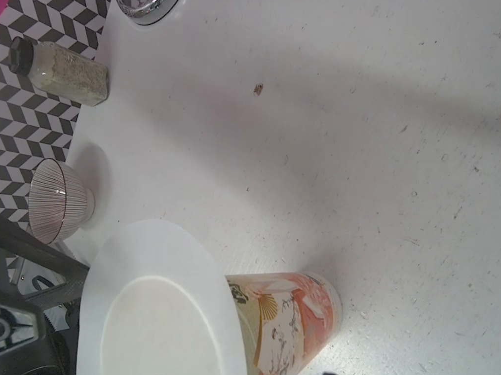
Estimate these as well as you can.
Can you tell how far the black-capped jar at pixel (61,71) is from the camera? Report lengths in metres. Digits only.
0.415
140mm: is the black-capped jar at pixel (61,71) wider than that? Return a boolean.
false
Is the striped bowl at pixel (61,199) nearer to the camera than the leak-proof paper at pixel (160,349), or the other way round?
leak-proof paper
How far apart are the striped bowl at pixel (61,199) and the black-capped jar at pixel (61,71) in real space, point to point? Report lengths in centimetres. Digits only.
16.5
